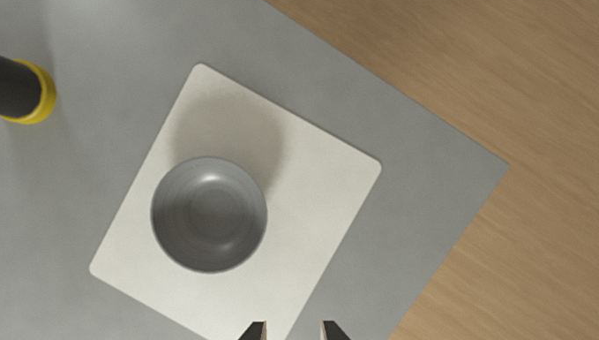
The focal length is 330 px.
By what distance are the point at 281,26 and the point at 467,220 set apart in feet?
1.279

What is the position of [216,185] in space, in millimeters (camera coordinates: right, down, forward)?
(-122, 22, 476)

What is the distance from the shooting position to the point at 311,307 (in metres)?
0.483

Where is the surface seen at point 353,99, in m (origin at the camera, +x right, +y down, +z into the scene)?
(0.077, -0.102, 0.483)

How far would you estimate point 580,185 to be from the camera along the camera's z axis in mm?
1290

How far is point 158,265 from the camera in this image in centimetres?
48.0

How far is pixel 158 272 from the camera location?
0.480 metres

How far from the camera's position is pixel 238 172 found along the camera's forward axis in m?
0.452

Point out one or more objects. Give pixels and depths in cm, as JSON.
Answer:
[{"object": "bowl", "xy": [208, 215], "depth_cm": 47.7}]

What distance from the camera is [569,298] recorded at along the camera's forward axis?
129.0 centimetres

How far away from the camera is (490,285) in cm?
128.9

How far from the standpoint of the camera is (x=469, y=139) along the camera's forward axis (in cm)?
48.4
